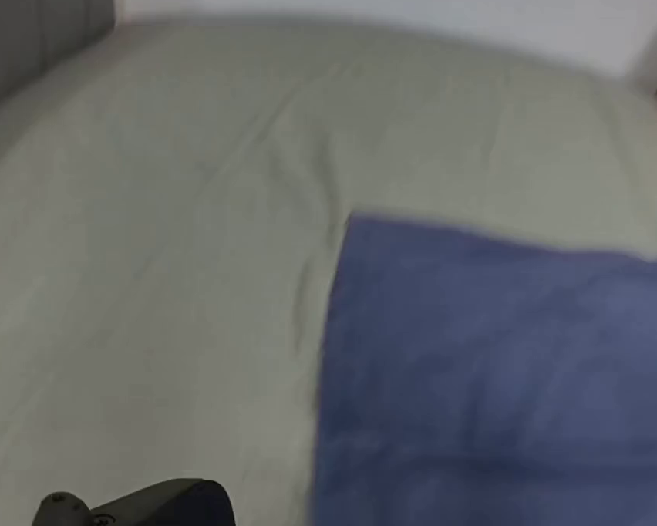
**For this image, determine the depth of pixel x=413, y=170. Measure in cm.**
46.3 cm

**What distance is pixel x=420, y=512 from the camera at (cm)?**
22.0 cm

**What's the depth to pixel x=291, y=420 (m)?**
0.261 m

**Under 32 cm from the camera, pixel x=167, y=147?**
no

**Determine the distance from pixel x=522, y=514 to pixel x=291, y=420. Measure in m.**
0.151 m

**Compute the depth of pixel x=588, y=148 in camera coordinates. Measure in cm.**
55.4 cm

